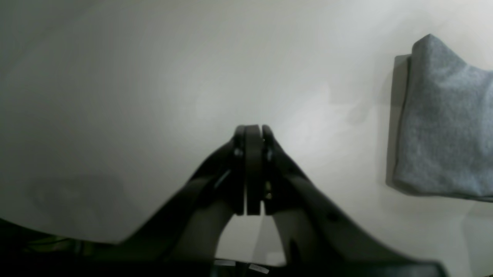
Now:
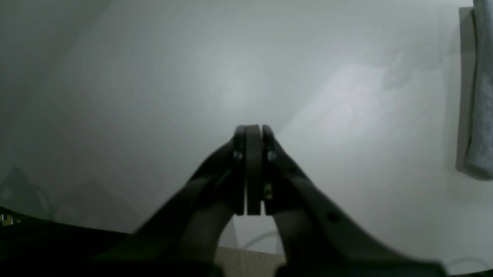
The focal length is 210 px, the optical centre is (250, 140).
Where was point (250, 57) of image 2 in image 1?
[223, 76]
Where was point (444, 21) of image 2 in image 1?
[378, 67]
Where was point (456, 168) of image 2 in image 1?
[386, 184]
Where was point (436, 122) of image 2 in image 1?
[372, 145]
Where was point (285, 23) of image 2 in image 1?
[256, 52]
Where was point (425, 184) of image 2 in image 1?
[364, 196]
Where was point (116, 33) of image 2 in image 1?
[93, 37]
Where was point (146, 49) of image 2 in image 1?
[122, 56]
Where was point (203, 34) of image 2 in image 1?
[181, 50]
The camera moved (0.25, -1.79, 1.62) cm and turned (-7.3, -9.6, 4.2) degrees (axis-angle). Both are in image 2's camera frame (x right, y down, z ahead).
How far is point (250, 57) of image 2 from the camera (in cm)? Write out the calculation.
Match in image 1: (223, 76)
Lens distortion: small
Corrected for the turn = (223, 76) rotated by (7.3, 9.6, -4.2) degrees = (252, 47)
Shift in y = 47 − 57 = -10 px
Pixels from centre = 47 − 140 = -93 px
Depth = (focal length × move down − pixels from centre × move ahead) ÷ shift = (210 × (-1.79) − (-93) × 1.62) ÷ (-10) = (-375.9 − (-150.66)) ÷ (-10) = -225.24 ÷ (-10) = 22.5 cm
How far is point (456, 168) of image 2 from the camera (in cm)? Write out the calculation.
Match in image 1: (386, 184)
Lens distortion: small
Corrected for the turn = (386, 184) rotated by (7.3, 9.6, -4.2) degrees = (442, 148)
Shift in y = 148 − 168 = -20 px
Pixels from centre = 148 − 140 = 8 px
Depth = (focal length × move down − pixels from centre × move ahead) ÷ shift = (210 × (-1.79) − 8 × 1.62) ÷ (-20) = (-375.9 − 12.96) ÷ (-20) = -388.86 ÷ (-20) = 19.4 cm
